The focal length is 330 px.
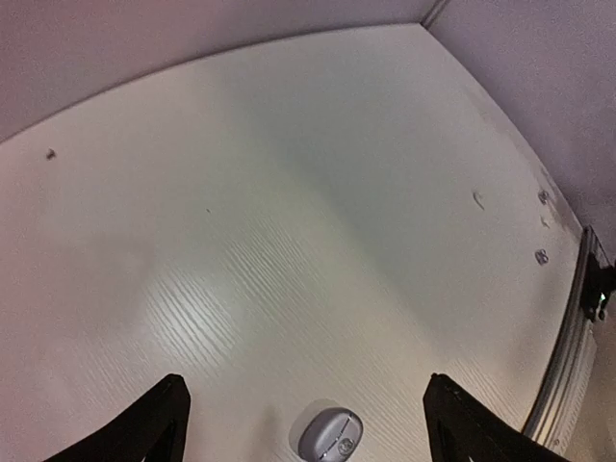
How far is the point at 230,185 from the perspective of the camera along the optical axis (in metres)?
0.333

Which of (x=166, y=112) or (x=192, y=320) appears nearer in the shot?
(x=192, y=320)

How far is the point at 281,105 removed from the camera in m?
0.402

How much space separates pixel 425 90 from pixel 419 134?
138 millimetres

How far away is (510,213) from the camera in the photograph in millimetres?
512

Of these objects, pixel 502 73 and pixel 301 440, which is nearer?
pixel 301 440

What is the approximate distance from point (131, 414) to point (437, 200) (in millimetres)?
450

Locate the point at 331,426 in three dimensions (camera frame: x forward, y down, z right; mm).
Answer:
(257, 181, 24)

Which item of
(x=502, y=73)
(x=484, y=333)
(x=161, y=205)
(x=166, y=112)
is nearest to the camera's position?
(x=161, y=205)

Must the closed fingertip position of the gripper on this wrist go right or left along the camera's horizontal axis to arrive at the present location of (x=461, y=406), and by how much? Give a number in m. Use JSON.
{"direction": "right", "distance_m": 0.042}

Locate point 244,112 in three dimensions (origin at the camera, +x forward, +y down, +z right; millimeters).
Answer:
(377, -139, -74)

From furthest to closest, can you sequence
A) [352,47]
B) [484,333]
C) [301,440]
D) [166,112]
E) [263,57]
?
[352,47]
[263,57]
[484,333]
[166,112]
[301,440]

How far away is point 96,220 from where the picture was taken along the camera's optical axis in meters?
0.266

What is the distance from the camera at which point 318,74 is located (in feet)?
1.491

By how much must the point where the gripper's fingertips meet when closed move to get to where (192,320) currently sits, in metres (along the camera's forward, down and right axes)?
(0.176, 0.030, -0.100)

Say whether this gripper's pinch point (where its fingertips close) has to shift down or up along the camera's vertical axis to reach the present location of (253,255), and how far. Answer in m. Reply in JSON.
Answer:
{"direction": "up", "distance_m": 0.025}

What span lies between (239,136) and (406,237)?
23.6 cm

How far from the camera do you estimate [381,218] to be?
390 mm

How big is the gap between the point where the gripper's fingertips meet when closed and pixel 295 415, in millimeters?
212

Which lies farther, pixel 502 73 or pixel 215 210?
pixel 502 73

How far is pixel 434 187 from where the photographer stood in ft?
1.477

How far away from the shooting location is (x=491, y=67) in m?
0.696

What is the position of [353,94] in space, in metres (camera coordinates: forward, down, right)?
(0.465, -0.199, 0.073)

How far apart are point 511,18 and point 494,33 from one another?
65 mm

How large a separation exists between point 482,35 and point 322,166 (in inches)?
26.36

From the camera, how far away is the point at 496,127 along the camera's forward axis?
622 mm

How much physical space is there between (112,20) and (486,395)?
0.622 m
